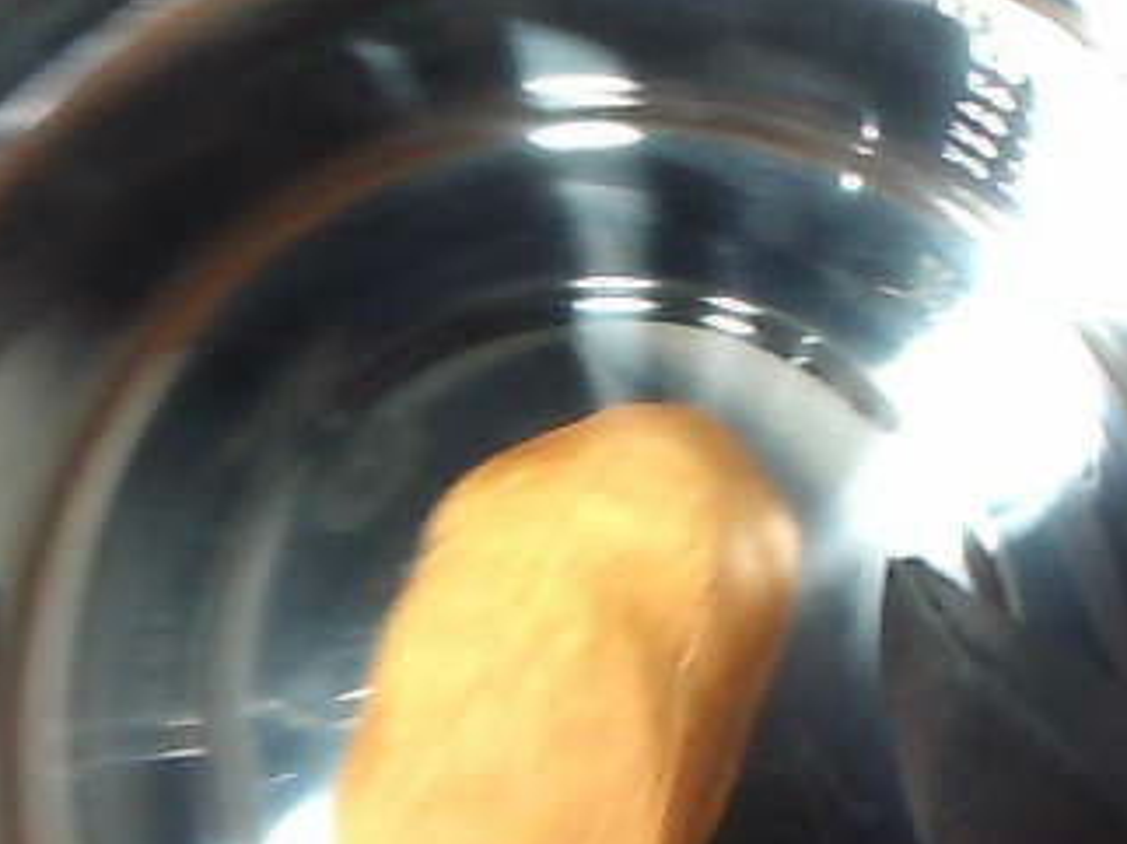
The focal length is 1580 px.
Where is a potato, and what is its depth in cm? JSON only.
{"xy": [586, 625], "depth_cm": 20.2}
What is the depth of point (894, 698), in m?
0.124
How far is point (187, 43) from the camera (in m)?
0.226
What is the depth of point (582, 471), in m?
0.213
